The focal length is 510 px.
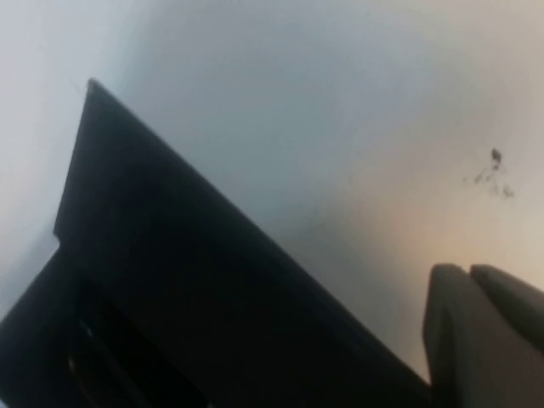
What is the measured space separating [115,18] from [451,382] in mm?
198

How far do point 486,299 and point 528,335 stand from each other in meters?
0.011

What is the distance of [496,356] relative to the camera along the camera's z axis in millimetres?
80

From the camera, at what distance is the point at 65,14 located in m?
0.232

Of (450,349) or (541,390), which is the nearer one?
(541,390)

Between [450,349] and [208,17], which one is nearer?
[450,349]

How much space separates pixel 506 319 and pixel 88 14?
8.27 inches

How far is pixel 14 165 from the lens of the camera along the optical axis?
0.788 feet

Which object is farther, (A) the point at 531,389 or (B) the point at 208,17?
(B) the point at 208,17

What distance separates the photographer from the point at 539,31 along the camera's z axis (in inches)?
6.67

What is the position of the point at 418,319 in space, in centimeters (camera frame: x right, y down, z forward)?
(5.4, 3.8, 18.8)

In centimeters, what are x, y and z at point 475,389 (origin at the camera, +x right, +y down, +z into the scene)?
(2.9, 2.4, 7.2)

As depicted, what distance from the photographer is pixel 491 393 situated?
0.231 feet

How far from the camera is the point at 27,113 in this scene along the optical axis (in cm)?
23.7

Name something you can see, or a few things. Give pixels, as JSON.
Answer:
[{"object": "lid", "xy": [171, 281]}]

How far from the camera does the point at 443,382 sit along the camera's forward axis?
0.349ft

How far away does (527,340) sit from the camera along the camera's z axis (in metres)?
0.088
